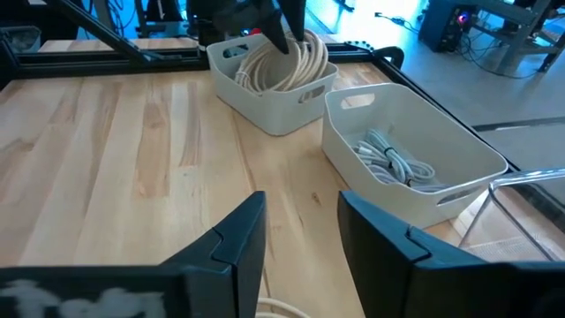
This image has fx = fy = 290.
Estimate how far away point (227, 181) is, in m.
0.36
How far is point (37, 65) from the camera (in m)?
0.52
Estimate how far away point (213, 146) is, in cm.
41.3
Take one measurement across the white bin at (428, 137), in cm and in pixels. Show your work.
True span ~ 21.3 cm
Edges: (326, 100), (471, 202)
Apparent span = sqrt((471 - 326)**2 + (202 - 100)**2) = 177 px
